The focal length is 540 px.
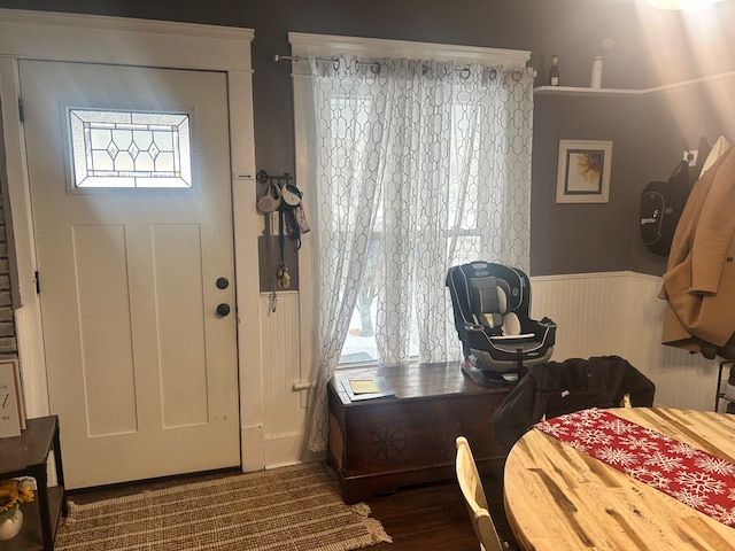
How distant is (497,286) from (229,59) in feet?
5.93

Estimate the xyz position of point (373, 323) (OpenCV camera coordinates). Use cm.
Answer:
(4, 27, 306)

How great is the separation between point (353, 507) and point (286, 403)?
0.68 meters

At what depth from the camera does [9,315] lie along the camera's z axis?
7.62 feet

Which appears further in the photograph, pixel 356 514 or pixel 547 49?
pixel 547 49

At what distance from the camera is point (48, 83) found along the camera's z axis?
2465 mm

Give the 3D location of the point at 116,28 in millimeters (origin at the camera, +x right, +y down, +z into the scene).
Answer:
(-1154, -1138, 2494)

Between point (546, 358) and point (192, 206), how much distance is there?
6.48ft

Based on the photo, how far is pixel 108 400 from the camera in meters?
2.74

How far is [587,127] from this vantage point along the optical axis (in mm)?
3363

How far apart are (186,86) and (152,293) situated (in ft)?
3.39

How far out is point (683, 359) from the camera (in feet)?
10.8

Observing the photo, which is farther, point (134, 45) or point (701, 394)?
point (701, 394)

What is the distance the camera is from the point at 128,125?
102 inches

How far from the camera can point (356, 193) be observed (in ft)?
9.43

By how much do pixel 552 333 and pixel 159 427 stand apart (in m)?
2.11

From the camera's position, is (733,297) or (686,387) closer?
(733,297)

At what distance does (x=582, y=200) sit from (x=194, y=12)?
248 centimetres

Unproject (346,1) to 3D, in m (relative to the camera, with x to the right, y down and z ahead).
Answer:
(-0.11, -1.42, 2.80)

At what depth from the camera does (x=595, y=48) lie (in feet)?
10.9

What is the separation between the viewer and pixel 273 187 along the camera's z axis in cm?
281
